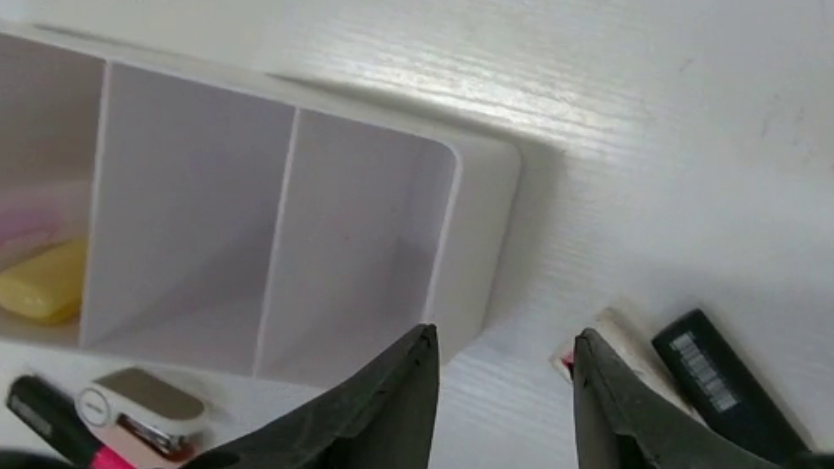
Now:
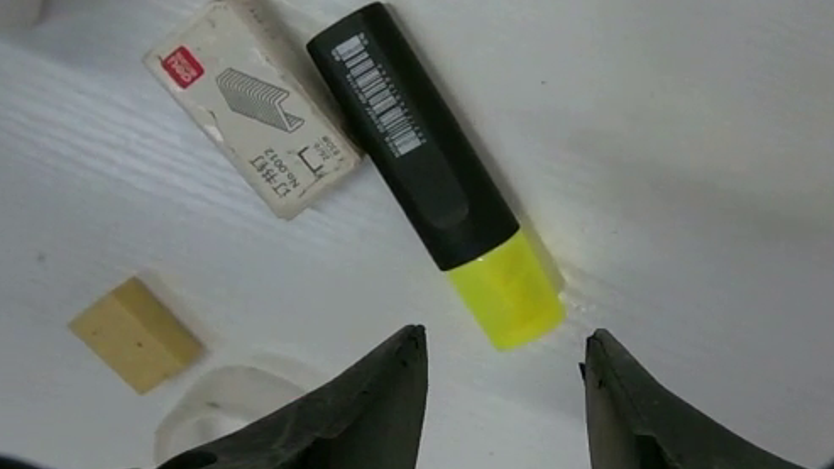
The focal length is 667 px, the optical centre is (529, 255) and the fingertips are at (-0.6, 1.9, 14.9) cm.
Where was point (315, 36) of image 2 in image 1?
[657, 334]
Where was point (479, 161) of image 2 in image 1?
[778, 410]
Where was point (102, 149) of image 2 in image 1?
[509, 414]
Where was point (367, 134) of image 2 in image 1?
[696, 397]
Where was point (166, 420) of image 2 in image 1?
out of view
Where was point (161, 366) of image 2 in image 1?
out of view
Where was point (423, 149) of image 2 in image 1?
[739, 407]
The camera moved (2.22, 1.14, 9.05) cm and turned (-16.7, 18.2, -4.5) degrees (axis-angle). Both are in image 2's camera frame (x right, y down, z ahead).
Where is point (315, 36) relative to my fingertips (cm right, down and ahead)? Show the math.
Match in image 1: (657, 334)
Lens distortion: small
Without the rotation = (657, 334) rotated by (16.7, -18.2, 4.5) degrees = (443, 138)
Shift in x = 443 - 315 = 128 px
Pixels from centre = 443 - 529 = -86 px
Depth = (focal length * move right - pixels from centre * move ahead) / shift = (667 * 2.22 - (-86) * 9.05) / 128 = (1480.74 - (-778.3)) / 128 = 2259.04 / 128 = 17.6 cm
Right of the camera = (x - centre x) * depth / focal length = (315 - 529) * 17.6 / 667 = -5.6 cm
Down from the camera = (y - centre y) * depth / focal length = (36 - 255) * 17.6 / 667 = -5.8 cm
Offset = (right, down, depth) - fingertips = (-5.6, -5.8, 17.6) - (-0.6, 1.9, 14.9) = (-5.0, -7.7, 2.7) cm
Between the fingers? no
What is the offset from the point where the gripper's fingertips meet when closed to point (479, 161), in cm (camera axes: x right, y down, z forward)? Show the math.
Match in image 1: (778, 410)
Lens distortion: small
Without the rotation = (778, 410) rotated by (16.7, -18.2, 4.5) degrees = (547, 218)
Shift in x = 547 - 479 = 68 px
Pixels from centre = 547 - 529 = 18 px
Depth = (focal length * move right - pixels from centre * move ahead) / shift = (667 * 2.22 - 18 * 9.05) / 68 = (1480.74 - 162.9) / 68 = 1317.84 / 68 = 19.4 cm
Right of the camera = (x - centre x) * depth / focal length = (479 - 529) * 19.4 / 667 = -1.5 cm
Down from the camera = (y - centre y) * depth / focal length = (161 - 255) * 19.4 / 667 = -2.7 cm
Offset = (right, down, depth) - fingertips = (-1.5, -2.7, 19.4) - (-0.6, 1.9, 14.9) = (-0.9, -4.6, 4.5) cm
Between the fingers? no
